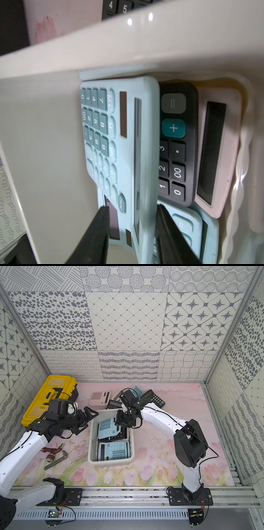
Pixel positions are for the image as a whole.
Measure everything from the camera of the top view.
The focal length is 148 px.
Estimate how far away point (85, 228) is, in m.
0.24
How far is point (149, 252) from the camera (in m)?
0.09
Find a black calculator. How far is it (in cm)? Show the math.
Location: (177, 146)
Edge pixels: (177, 203), (179, 82)
Apparent span = sqrt((179 - 177)**2 + (203 - 82)**2) = 121 px
True span ~ 11.8 cm
Depth = focal length * true span / apparent span = 148 * 11.8 / 121 = 14.4 cm
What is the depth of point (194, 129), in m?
0.13
